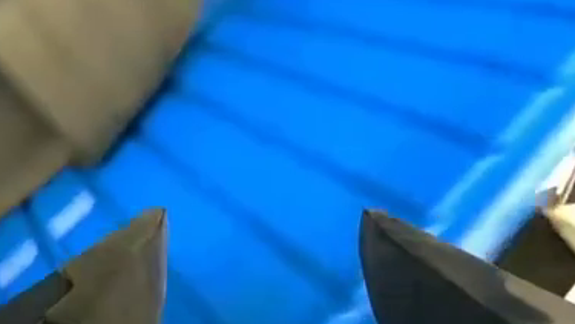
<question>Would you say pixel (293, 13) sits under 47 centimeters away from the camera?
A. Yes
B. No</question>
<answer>A.</answer>
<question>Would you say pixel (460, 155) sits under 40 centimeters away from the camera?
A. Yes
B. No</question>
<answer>A.</answer>
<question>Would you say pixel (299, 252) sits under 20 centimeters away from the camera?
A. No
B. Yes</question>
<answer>B.</answer>
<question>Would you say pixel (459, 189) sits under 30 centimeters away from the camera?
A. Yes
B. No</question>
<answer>A.</answer>
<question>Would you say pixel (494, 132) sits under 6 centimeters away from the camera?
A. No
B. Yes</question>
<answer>A.</answer>
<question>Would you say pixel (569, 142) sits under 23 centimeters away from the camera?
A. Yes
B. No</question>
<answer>A.</answer>
